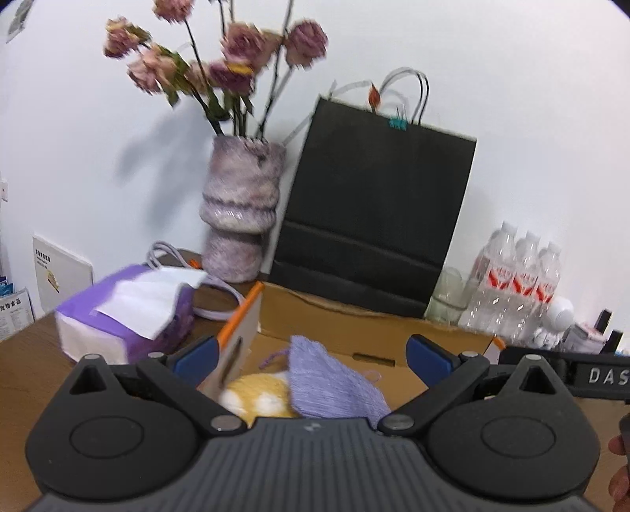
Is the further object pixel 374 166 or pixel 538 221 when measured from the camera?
pixel 538 221

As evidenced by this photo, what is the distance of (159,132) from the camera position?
55.7 centimetres

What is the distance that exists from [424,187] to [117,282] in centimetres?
41.3

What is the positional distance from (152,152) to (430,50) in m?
0.63

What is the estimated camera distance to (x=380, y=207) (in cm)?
42.2

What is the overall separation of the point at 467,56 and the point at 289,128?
15.41 inches

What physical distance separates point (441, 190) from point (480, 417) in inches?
15.60

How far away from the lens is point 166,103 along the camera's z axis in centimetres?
53.7

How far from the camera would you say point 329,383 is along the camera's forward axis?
228 mm

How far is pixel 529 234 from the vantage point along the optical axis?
1.499 ft

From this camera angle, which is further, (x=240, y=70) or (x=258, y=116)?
(x=258, y=116)

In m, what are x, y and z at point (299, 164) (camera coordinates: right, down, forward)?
(-0.019, -0.150, 0.421)

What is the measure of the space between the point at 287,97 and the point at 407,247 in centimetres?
35.4

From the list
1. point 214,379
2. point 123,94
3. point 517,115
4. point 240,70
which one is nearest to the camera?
point 214,379

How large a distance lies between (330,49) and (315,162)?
262 mm

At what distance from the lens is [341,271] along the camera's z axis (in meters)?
0.46

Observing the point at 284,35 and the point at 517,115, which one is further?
the point at 517,115

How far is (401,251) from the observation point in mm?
428

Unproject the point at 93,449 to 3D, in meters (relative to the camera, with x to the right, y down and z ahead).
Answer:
(-0.045, 0.038, 0.038)

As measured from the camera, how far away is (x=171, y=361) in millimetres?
97

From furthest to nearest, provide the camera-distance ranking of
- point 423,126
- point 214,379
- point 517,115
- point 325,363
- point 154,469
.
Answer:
point 517,115 → point 423,126 → point 325,363 → point 214,379 → point 154,469

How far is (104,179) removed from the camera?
61.0 cm

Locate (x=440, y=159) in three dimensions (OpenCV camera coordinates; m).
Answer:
(0.188, -0.155, 0.383)
